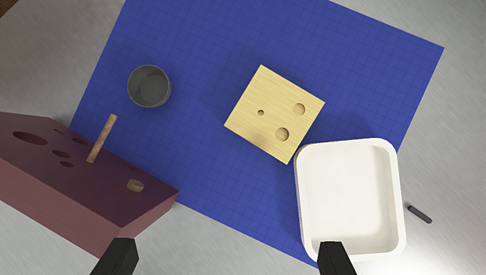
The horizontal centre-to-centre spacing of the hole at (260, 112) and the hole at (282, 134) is 3.8 cm.
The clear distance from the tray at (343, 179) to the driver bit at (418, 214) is 1.9 cm.
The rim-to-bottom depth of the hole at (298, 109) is 0.8 cm.
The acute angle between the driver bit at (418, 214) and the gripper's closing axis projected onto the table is 34 degrees.
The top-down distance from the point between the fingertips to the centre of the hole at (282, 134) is 8.4 cm.
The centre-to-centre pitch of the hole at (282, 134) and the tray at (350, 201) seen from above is 11.5 cm.
